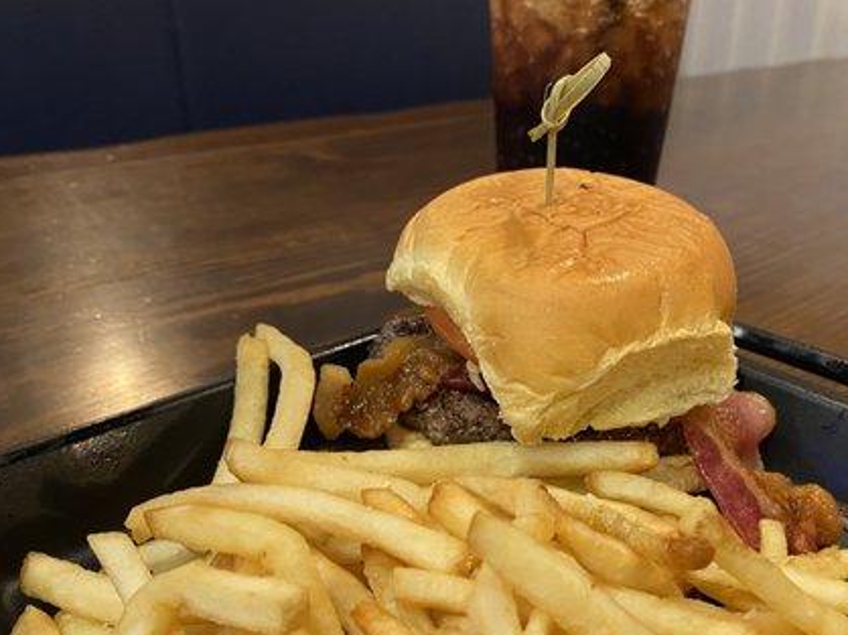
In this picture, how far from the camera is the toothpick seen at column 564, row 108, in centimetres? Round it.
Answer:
around 39 cm
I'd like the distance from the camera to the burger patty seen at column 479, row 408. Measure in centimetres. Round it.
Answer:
around 43 cm
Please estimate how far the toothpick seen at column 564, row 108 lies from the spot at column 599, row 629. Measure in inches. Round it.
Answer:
around 6 in
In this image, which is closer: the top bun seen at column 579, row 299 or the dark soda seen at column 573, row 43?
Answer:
the top bun
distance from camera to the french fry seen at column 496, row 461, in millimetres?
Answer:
around 395 mm
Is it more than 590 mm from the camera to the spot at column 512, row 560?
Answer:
nope
